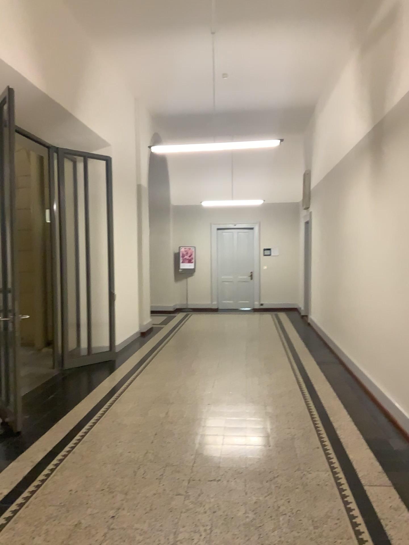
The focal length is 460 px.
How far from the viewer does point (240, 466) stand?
3.38 metres

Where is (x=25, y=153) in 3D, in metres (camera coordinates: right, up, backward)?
(-1.73, 1.10, -4.43)

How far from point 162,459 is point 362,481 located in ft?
4.81

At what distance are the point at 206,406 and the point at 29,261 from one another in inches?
89.5

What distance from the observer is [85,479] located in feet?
10.6

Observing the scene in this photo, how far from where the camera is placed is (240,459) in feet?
11.4

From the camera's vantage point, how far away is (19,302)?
14.0 feet

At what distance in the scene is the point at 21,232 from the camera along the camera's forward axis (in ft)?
13.7

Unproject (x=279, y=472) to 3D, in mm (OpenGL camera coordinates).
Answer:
(545, -1489, -3287)

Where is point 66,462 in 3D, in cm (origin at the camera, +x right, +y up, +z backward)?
(-106, -150, -349)

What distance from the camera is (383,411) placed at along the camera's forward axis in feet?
14.7

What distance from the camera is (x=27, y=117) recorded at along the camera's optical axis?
4570mm

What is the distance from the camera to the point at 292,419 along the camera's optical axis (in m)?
4.30

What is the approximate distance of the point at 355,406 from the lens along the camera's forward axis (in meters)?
4.60

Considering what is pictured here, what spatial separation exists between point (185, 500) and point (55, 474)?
1019 mm
